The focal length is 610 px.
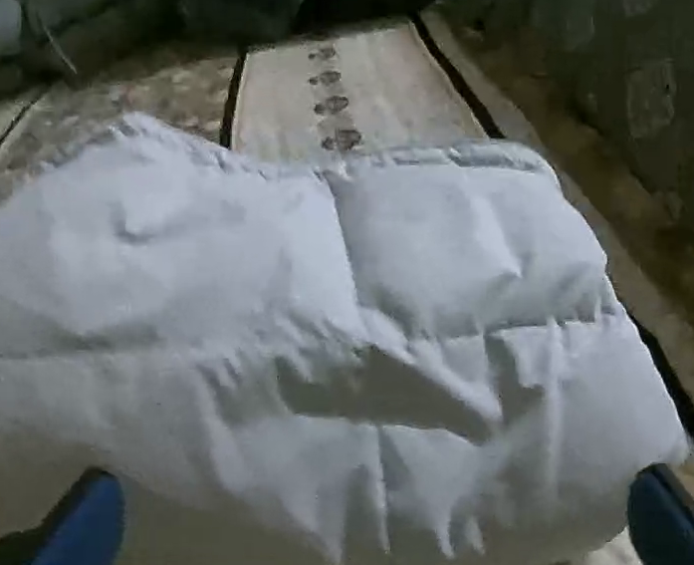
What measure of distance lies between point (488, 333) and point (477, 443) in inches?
1.97

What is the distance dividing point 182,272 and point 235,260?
0.03m

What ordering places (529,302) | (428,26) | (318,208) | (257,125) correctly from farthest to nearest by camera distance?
(428,26) → (257,125) → (318,208) → (529,302)

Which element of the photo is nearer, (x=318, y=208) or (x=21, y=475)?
(x=21, y=475)

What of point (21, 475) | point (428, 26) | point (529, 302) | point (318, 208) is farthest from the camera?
point (428, 26)

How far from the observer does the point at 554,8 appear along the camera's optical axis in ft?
2.20

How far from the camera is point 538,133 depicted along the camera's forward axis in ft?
2.03

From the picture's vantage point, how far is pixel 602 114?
0.58 meters

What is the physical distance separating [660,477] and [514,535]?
16.1 cm

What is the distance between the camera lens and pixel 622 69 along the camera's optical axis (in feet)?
1.78

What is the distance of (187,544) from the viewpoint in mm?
236

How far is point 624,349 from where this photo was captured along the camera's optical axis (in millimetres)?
274

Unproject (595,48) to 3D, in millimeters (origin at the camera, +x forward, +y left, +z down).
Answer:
(589, -266, -253)

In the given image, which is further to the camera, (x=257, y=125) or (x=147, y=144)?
(x=257, y=125)

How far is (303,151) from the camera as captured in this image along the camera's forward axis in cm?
68.3

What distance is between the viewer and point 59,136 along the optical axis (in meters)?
0.84

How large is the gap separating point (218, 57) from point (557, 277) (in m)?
0.87

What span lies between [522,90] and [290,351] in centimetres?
56.2

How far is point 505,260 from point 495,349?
51 millimetres

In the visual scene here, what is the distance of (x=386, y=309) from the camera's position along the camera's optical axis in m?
0.27

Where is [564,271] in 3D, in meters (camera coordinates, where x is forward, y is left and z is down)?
(0.289, -0.106, -0.006)

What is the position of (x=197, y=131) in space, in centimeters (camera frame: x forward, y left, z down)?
(76.0, 19.3, -19.5)

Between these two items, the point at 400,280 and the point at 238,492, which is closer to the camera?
the point at 238,492
